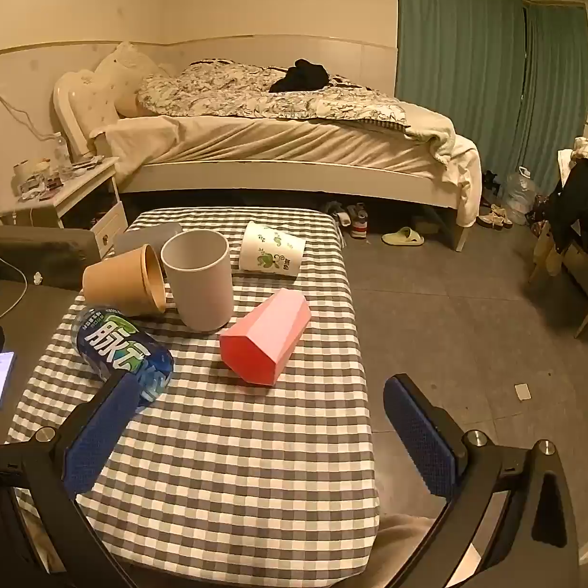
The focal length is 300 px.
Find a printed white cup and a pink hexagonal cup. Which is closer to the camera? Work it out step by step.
Printed white cup: at (272, 253), depth: about 38.1 cm
Pink hexagonal cup: at (265, 342), depth: about 25.8 cm
Comparison: 25.8 < 38.1
Closer to the camera: pink hexagonal cup
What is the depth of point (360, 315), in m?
1.05
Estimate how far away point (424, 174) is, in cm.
114.5
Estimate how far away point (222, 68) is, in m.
1.53
